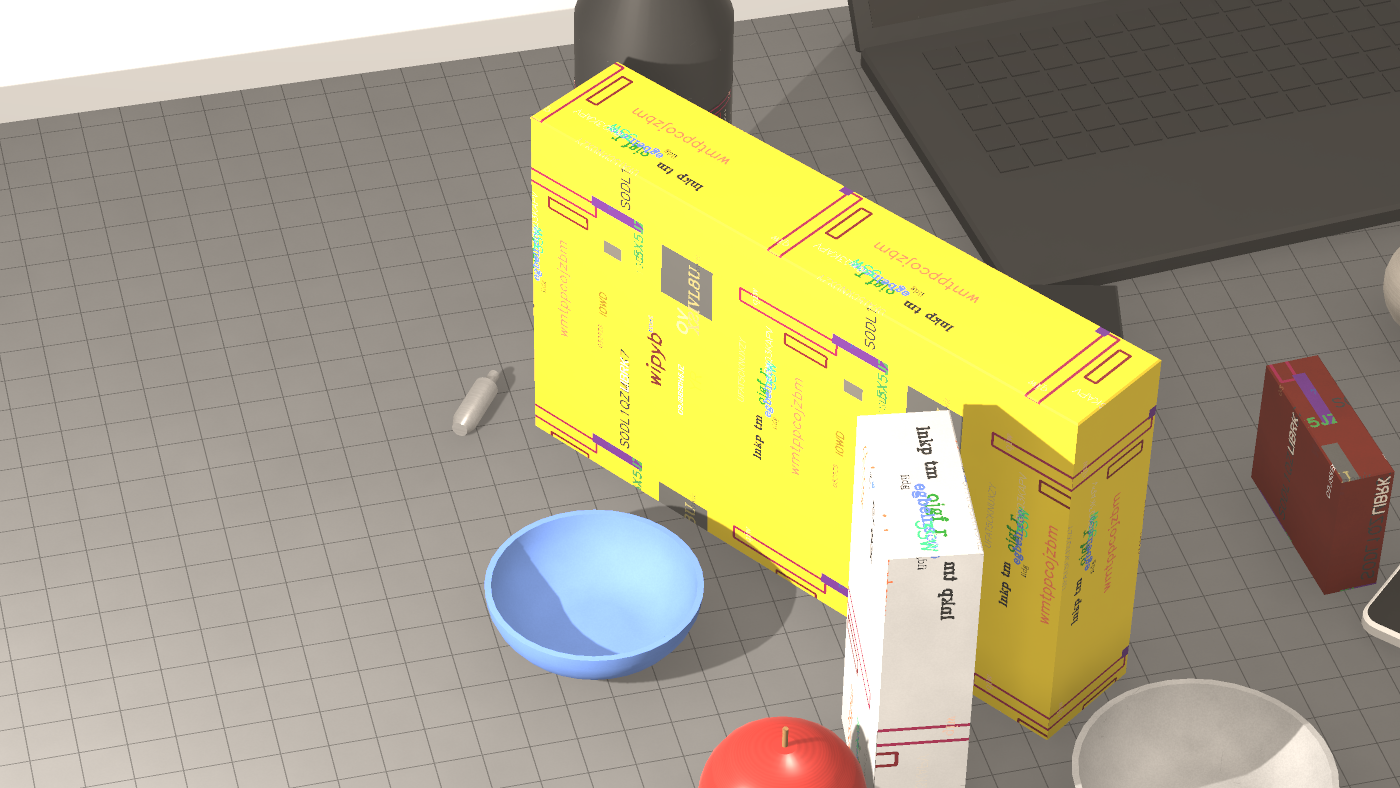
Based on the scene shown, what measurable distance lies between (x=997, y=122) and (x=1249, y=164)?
0.134 metres

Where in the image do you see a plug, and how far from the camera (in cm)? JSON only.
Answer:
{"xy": [475, 404], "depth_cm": 201.4}

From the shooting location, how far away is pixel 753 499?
1.925 meters

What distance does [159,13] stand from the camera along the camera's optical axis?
90.93 inches

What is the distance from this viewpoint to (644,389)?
194.1cm

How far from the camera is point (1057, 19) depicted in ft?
7.423

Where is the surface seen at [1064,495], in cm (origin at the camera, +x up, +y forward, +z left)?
(-4.3, 176.8, -15.5)

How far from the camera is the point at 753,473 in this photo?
1.915 metres

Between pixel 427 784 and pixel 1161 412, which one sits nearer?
pixel 427 784

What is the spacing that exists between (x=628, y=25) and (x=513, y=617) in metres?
0.281

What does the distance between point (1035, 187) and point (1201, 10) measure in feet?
0.614

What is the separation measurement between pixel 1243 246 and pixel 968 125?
16.6cm

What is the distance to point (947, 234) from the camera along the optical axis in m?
2.138

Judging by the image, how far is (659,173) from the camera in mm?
1865

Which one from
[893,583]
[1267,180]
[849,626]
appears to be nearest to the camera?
[893,583]

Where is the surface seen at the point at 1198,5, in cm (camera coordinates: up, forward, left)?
(21.3, 227.3, -27.3)

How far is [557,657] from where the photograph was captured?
6.078ft
